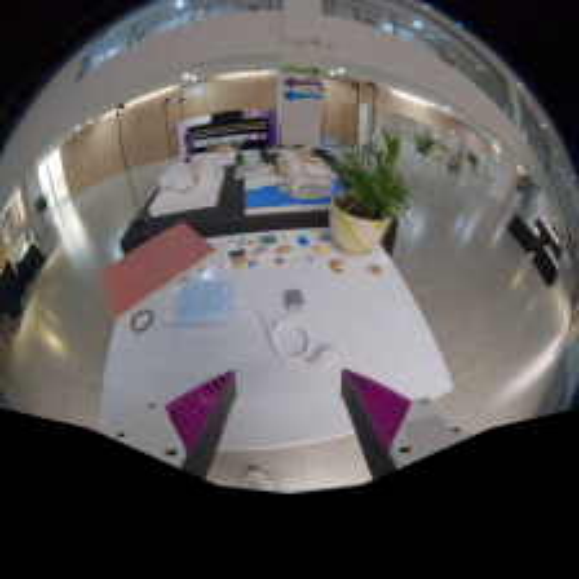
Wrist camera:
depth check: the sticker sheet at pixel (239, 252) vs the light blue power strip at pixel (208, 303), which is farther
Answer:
sticker sheet
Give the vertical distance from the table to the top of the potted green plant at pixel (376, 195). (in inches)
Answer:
13.1
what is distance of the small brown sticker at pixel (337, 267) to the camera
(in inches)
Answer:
25.2
